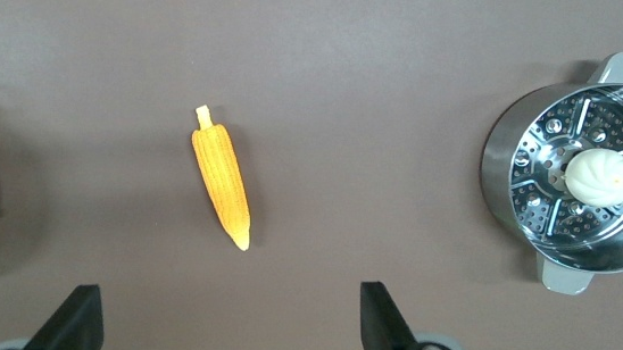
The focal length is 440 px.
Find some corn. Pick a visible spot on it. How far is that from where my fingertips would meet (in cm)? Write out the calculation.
Where the fingertips would meet: at (233, 289), depth ≈ 16.4 cm
Corn: at (222, 180), depth ≈ 59.1 cm
Ahead = object depth - fingertip depth = 59.1 - 16.4 = 42.7 cm
Right of the fingertips ≈ -4.2 cm
Down from the fingertips ≈ 0.9 cm
Straight-line distance = sqrt(ahead^2 + right^2 + down^2) = sqrt(42.7^2 + (-4.2)^2 + 0.9^2) = 42.9 cm
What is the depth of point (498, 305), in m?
0.64
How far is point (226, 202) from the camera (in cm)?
59.4
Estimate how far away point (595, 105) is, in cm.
58.6
